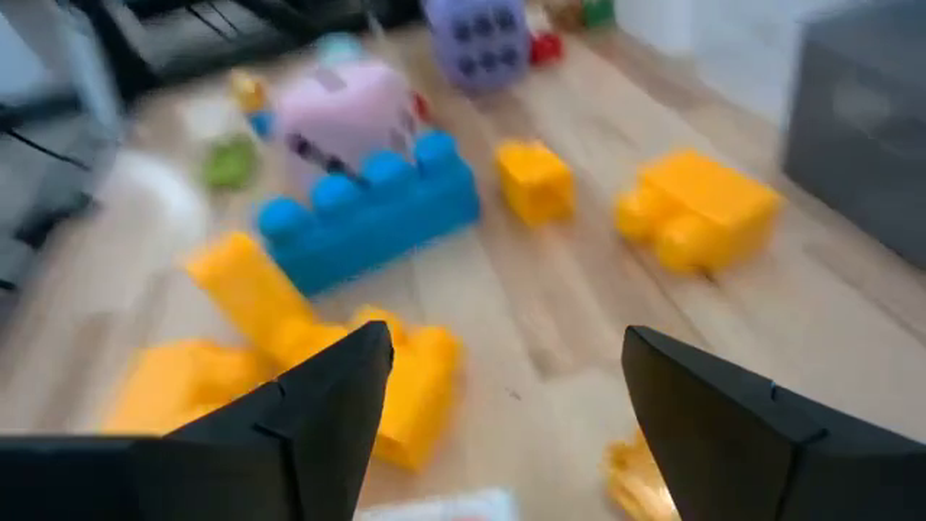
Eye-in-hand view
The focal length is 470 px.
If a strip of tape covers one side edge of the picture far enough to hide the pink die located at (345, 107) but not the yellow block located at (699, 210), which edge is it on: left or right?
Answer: left
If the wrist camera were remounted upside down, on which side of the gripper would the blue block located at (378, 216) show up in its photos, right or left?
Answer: right
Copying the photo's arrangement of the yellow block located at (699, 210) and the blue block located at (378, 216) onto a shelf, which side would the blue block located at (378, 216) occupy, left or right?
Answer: left
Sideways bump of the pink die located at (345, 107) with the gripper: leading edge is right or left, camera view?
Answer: left
